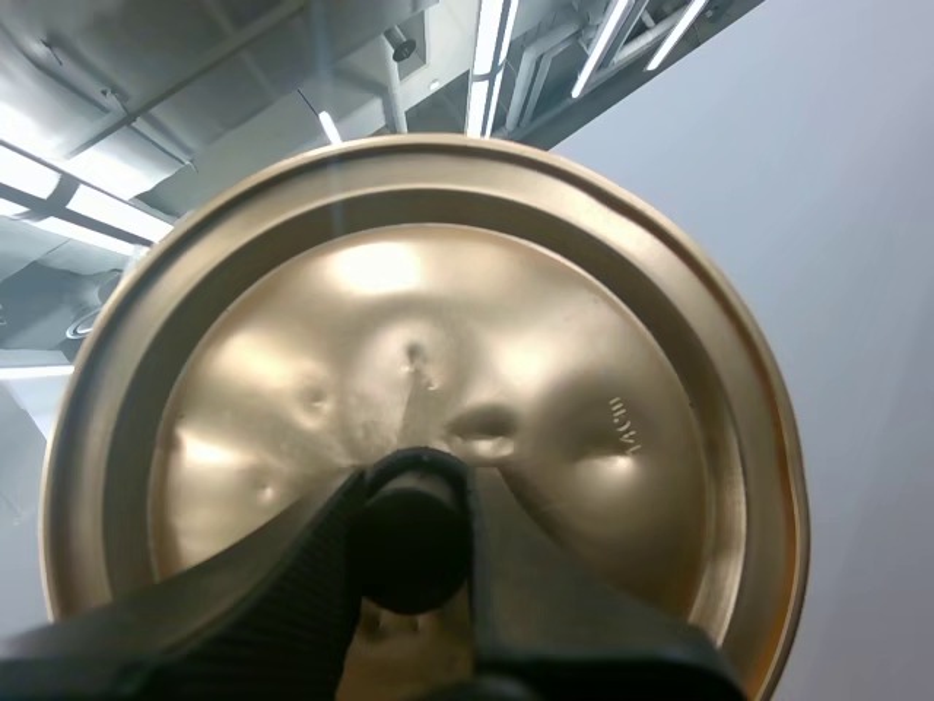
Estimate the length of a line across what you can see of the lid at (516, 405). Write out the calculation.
True size ≈ 16.7 cm
Edge pixels: (81, 356), (796, 437)
Size in pixels = √((796 - 81)² + (437 - 356)²) = 720 px
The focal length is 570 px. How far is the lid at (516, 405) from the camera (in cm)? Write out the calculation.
Distance = focal length × true size / size in pixels = 570 × 16.7 / 720 = 13.2 cm
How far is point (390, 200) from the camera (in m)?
0.137
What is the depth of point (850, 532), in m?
0.565
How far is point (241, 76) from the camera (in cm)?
253.4
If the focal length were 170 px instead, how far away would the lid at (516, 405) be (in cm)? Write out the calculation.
Distance = focal length × true size / size in pixels = 170 × 16.7 / 720 = 3.9 cm
